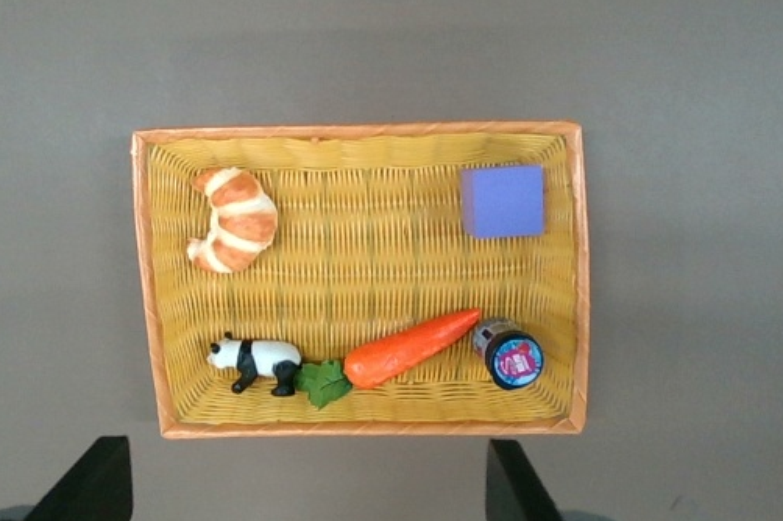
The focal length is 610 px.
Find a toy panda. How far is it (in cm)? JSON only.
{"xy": [256, 357], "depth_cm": 59.0}
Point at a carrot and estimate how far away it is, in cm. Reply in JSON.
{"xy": [384, 357], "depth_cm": 58.1}
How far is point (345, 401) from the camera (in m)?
0.59
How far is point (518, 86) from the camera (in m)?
0.58
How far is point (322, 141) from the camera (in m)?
0.55
